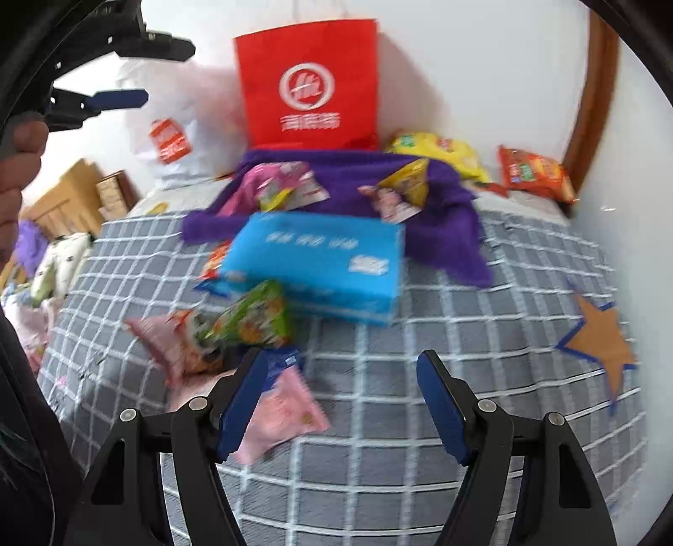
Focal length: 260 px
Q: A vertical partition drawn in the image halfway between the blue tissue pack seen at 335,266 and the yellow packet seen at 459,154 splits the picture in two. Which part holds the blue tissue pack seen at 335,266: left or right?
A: Left.
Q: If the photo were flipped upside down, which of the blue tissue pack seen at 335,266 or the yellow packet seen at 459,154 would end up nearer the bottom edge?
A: The yellow packet.
